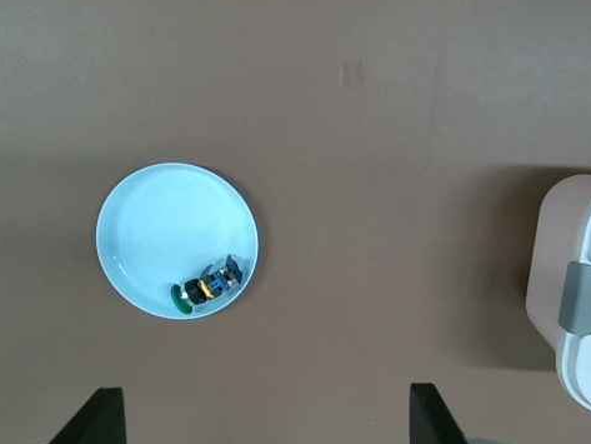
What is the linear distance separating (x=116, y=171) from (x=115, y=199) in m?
0.032

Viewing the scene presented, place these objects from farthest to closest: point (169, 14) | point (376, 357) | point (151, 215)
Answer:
point (376, 357) > point (151, 215) > point (169, 14)

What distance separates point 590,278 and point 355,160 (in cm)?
26.1

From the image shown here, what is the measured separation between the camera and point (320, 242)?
0.574m

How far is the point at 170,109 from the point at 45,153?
155 mm

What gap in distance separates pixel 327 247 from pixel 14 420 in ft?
1.544

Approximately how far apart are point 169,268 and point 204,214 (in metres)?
0.080

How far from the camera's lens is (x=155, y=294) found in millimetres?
591

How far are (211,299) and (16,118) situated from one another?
11.92 inches

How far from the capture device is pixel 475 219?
565mm

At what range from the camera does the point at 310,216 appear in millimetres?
567

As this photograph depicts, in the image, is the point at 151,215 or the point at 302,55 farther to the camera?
the point at 151,215

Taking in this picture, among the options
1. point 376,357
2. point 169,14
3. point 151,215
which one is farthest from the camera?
point 376,357

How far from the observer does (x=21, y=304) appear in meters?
0.599

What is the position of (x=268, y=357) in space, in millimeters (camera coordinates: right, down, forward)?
(-34, 169, 610)

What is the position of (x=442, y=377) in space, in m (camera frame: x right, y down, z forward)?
(0.187, 0.196, 0.613)

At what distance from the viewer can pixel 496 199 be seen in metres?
0.559

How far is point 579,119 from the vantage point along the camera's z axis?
53.6 cm

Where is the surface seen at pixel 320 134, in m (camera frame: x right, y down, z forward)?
(0.028, -0.099, 0.545)

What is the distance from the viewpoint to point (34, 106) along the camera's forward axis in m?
0.543

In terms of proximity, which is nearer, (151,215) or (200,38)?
(200,38)

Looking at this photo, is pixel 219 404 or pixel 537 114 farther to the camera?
pixel 219 404

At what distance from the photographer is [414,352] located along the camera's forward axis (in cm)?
60.5
